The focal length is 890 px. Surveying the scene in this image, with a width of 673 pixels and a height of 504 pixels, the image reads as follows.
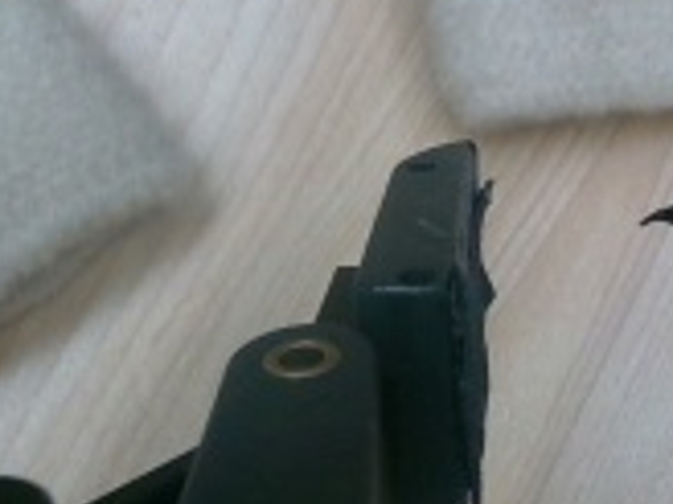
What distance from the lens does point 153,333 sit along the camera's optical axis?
0.171 metres

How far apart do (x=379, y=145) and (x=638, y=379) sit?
0.068 meters

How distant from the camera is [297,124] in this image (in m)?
0.177

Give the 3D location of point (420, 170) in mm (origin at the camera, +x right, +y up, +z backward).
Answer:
(10, 10, -108)

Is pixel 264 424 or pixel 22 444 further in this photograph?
pixel 22 444

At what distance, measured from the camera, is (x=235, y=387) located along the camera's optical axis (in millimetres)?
75

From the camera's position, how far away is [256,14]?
182 mm

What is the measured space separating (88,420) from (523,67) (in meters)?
0.100

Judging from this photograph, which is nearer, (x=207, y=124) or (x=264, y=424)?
(x=264, y=424)

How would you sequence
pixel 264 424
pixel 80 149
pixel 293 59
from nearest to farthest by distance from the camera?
pixel 264 424 → pixel 80 149 → pixel 293 59

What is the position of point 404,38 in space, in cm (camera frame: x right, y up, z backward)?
(1.4, 4.3, -18.0)

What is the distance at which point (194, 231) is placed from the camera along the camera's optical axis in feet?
0.573

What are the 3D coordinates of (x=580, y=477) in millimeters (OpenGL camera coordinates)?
(45, -42, -161)

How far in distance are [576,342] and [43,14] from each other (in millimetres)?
112

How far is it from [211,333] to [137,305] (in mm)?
14

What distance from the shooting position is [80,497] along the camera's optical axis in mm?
167

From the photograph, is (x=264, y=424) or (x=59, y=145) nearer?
(x=264, y=424)

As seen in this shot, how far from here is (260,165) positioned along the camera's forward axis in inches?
6.93

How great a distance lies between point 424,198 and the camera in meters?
0.098

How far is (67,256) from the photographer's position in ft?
0.529

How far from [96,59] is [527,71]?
0.252ft

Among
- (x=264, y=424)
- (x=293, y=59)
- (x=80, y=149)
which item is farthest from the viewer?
(x=293, y=59)
